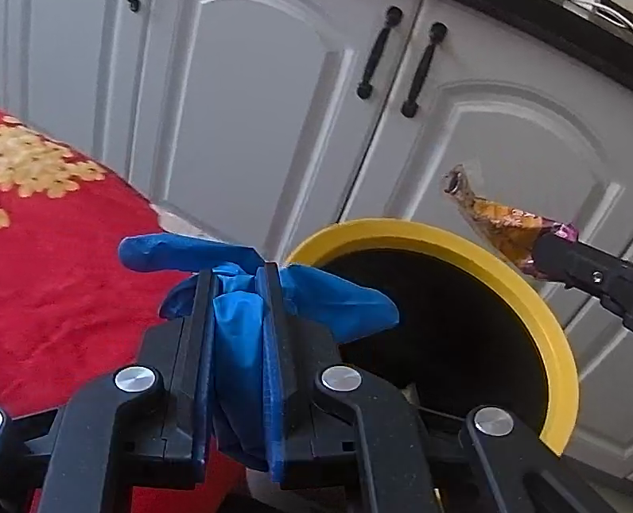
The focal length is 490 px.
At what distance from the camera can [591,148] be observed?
21.03 inches

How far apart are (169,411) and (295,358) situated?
0.03 meters

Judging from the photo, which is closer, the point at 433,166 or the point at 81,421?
the point at 81,421

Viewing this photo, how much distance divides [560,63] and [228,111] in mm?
480

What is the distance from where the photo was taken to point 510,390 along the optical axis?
43.5 cm

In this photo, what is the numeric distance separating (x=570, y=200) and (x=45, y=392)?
61.3 cm

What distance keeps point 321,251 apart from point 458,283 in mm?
155

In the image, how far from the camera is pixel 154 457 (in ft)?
0.23

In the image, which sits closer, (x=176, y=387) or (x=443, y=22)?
(x=176, y=387)

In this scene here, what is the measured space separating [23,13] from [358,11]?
2.273 feet

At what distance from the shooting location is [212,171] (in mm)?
788

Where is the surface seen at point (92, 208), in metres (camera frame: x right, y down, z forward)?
(-0.131, -0.026, 0.265)

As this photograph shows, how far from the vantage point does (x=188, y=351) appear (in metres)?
0.09

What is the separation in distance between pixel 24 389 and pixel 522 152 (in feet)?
1.91

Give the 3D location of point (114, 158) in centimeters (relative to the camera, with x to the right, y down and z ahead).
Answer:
(-38.6, -18.3, 86.7)

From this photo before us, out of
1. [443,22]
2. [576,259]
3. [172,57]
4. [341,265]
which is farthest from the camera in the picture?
[172,57]

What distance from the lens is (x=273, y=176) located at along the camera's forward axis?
0.75 meters

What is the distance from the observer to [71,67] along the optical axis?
786mm

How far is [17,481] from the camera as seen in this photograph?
0.209 ft

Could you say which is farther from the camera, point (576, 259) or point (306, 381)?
point (576, 259)

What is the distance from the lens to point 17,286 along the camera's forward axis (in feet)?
0.72

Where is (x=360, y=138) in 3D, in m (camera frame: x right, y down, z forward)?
(0.062, -0.159, 0.654)

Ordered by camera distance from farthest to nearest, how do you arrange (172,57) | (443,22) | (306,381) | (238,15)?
(172,57)
(238,15)
(443,22)
(306,381)
